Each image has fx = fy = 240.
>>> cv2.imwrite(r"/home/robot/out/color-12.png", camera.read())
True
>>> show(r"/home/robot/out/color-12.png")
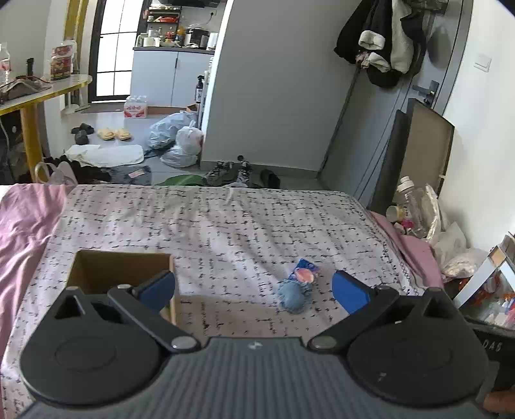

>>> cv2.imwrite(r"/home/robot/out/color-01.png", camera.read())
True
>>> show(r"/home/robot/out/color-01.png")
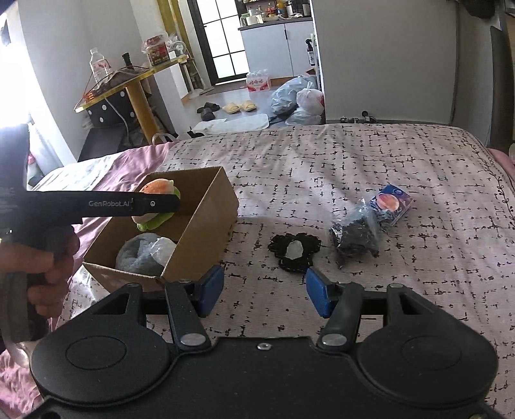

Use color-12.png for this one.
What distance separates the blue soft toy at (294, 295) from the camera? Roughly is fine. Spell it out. Forty-one centimetres.
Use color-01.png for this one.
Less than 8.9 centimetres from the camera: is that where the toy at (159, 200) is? No.
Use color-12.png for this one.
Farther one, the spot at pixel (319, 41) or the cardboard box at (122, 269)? The spot at pixel (319, 41).
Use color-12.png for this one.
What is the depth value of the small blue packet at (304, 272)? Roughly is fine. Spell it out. Forty-six centimetres.
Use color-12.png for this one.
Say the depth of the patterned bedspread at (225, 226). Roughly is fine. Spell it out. Fifty-five centimetres.
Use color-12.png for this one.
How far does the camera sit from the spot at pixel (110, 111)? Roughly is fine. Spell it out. Two hundred seventeen centimetres.
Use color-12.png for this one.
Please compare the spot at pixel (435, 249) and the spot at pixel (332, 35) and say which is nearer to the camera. The spot at pixel (435, 249).
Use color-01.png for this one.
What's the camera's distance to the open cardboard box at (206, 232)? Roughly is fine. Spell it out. Twenty-nine centimetres.
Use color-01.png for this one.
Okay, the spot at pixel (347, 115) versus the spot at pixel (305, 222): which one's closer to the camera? The spot at pixel (305, 222).
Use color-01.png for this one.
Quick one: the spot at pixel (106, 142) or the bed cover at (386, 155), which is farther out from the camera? The spot at pixel (106, 142).
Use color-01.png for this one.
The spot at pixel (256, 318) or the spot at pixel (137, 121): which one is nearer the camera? The spot at pixel (256, 318).
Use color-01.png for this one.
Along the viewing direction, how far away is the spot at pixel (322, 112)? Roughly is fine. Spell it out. One hundred forty-seven centimetres.
